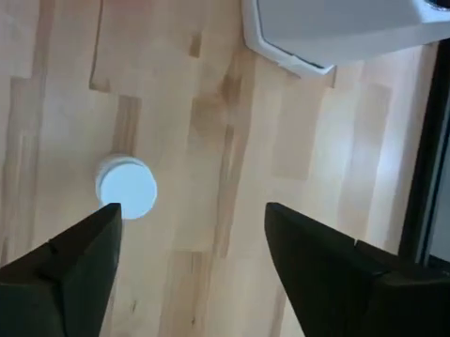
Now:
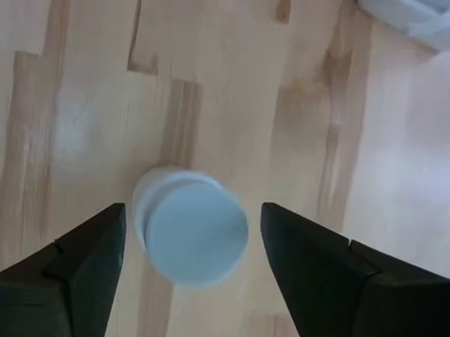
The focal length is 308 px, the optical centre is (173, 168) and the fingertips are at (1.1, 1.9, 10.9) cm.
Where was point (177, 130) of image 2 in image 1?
[123, 130]
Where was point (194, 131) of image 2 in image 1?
[135, 130]
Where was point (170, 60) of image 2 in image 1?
[119, 82]
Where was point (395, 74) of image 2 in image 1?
[272, 91]
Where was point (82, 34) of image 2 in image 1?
[57, 64]
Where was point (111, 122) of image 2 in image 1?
[78, 123]
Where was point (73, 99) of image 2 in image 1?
[53, 107]
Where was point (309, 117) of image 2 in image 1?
[213, 120]
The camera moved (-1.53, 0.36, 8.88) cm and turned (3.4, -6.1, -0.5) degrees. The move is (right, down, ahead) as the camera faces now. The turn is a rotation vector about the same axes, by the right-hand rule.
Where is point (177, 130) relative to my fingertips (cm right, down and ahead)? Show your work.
Same point in image 1: (123, 130)
Lens distortion: small
Corrected for the turn = (123, 130) rotated by (-3.4, 6.1, 0.5) degrees = (157, 148)
Disparity in x = 157 - 177 = -20 px
Pixels from centre = 157 - 173 = -16 px
Depth = (focal length * move right - pixels from centre * move ahead) / disparity = (308 * (-1.53) - (-16) * 8.88) / (-20) = (-471.24 - (-142.08)) / (-20) = -329.16 / (-20) = 16.5 cm
Right of the camera = (x - centre x) * depth / focal length = (177 - 173) * 16.5 / 308 = 0.2 cm
Down from the camera = (y - centre y) * depth / focal length = (130 - 168) * 16.5 / 308 = -2.0 cm
From the fingertips = (right, down, depth) - fingertips = (0.2, -2.0, 16.5) - (1.1, 1.9, 10.9) = (-0.9, -3.9, 5.6) cm
Would the fingertips close on that exact spot? no
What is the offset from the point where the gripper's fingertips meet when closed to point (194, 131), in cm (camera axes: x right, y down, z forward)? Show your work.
Same point in image 1: (135, 130)
Lens distortion: small
Corrected for the turn = (135, 130) rotated by (-3.4, 6.1, 0.5) degrees = (168, 148)
Disparity in x = 168 - 194 = -26 px
Pixels from centre = 168 - 173 = -5 px
Depth = (focal length * move right - pixels from centre * move ahead) / disparity = (308 * (-1.53) - (-5) * 8.88) / (-26) = (-471.24 - (-44.4)) / (-26) = -426.84 / (-26) = 16.4 cm
Right of the camera = (x - centre x) * depth / focal length = (194 - 173) * 16.4 / 308 = 1.1 cm
Down from the camera = (y - centre y) * depth / focal length = (131 - 168) * 16.4 / 308 = -2.0 cm
From the fingertips = (right, down, depth) - fingertips = (1.1, -2.0, 16.4) - (1.1, 1.9, 10.9) = (0.0, -3.9, 5.5) cm
Would the fingertips close on that exact spot? no
